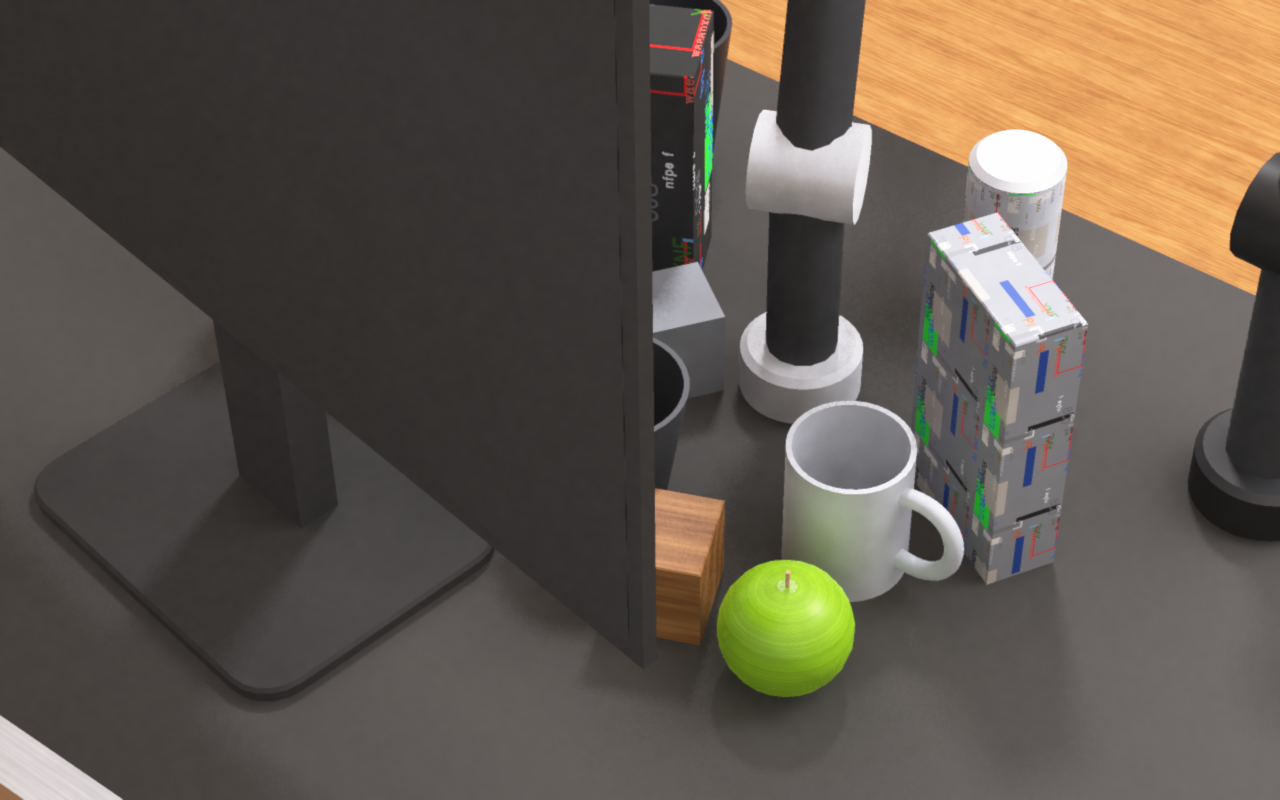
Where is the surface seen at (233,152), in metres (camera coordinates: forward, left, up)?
(1.213, 0.187, 0.114)

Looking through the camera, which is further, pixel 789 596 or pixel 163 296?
pixel 163 296

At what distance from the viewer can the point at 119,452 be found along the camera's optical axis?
1451 mm

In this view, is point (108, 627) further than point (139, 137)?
Yes

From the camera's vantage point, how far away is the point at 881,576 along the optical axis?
54.05 inches

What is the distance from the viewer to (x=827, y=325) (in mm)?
1442

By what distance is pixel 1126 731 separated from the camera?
131.7 centimetres

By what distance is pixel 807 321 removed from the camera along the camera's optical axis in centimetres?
143.4

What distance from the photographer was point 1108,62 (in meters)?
2.926

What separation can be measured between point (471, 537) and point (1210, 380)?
43.2 centimetres

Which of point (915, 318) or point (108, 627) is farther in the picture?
point (915, 318)

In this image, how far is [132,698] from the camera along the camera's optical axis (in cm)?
133.9

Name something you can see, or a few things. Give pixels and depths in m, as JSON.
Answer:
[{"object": "monitor", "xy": [368, 287], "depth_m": 1.178}]

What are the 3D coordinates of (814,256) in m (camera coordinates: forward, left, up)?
(1.401, -0.093, 0.076)

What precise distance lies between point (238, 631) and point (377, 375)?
210mm

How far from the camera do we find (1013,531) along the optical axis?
4.477ft

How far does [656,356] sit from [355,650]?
223mm

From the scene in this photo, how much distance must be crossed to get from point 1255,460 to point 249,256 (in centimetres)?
53.5
